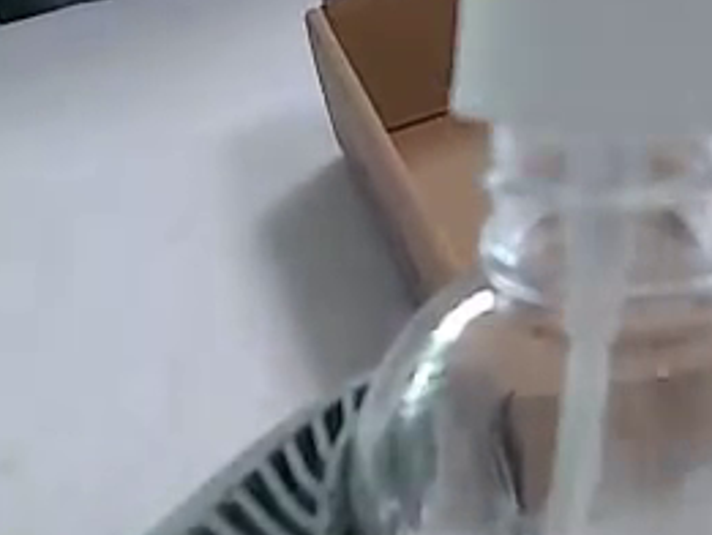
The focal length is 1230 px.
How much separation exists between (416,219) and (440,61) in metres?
0.12

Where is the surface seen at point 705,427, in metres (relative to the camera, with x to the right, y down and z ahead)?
(0.035, 0.016, 0.122)

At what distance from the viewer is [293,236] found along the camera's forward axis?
40.4 cm

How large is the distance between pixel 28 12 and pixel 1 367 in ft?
0.75

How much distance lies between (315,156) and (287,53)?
0.205 feet

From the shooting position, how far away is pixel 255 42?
0.48m

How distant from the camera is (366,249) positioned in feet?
1.29

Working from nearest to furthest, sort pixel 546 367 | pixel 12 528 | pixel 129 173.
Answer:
pixel 546 367 → pixel 12 528 → pixel 129 173

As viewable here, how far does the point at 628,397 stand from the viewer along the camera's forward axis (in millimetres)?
122

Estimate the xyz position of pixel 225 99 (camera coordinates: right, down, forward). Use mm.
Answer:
(-47, -61, 459)

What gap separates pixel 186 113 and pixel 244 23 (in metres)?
0.06

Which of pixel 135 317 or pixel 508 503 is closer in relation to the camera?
pixel 508 503

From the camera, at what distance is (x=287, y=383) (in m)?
0.36

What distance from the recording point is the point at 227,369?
371 millimetres

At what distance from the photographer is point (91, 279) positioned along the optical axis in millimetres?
407

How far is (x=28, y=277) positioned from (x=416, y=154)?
0.13 metres

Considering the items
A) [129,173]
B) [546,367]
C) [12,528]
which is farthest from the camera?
[129,173]

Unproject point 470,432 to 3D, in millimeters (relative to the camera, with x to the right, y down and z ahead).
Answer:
(12, 17, 129)

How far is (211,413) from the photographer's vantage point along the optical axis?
361 mm

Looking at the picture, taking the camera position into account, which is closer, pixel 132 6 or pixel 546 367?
pixel 546 367

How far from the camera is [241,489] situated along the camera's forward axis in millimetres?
132

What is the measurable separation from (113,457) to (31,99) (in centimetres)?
17.8

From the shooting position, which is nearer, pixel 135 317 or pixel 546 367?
pixel 546 367
